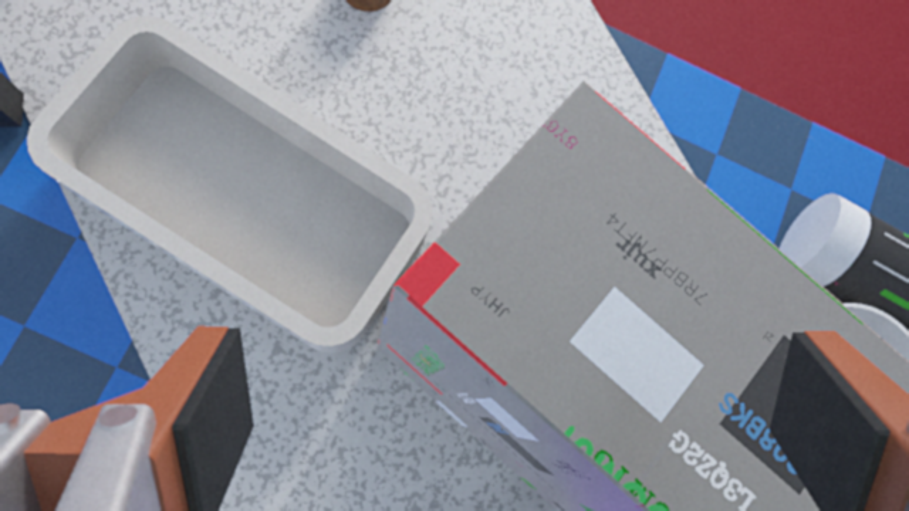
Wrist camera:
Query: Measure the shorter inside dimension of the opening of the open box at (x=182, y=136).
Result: roughly 0.065 m
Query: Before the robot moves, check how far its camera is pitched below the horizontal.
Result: roughly 76°
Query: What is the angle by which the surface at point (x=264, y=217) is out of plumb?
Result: roughly 90°
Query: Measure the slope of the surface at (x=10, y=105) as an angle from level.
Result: roughly 90°
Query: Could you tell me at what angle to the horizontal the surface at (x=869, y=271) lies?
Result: roughly 33°
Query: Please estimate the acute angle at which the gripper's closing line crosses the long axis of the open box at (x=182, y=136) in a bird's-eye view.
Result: roughly 32°
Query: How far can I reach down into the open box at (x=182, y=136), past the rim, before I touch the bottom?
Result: roughly 0.031 m
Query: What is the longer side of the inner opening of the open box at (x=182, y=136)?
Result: roughly 0.139 m
